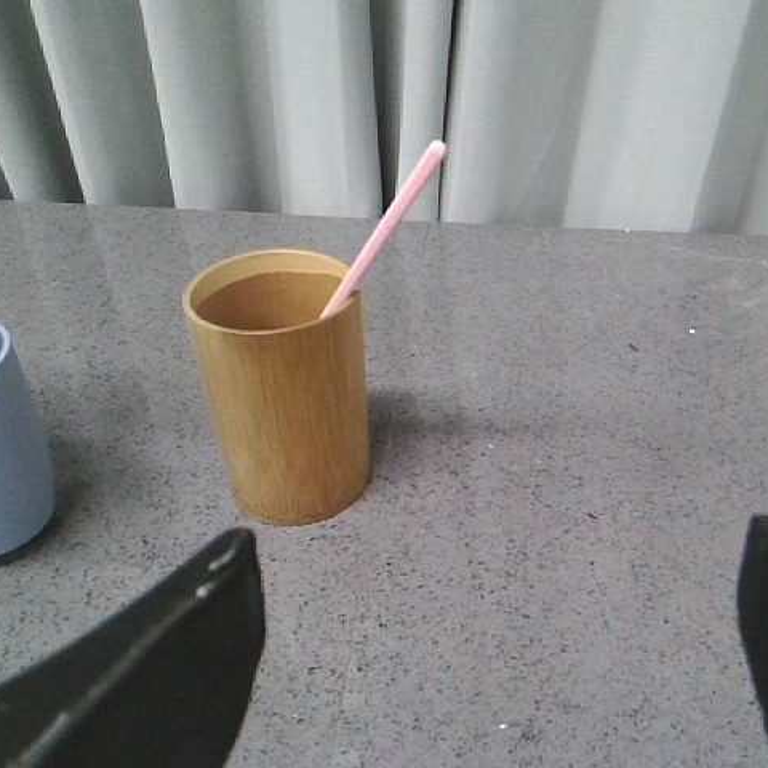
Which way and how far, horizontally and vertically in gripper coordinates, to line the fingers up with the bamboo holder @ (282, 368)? Left: 10.4 cm, then down: 5.8 cm.
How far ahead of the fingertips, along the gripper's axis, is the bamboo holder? 24.0 cm.
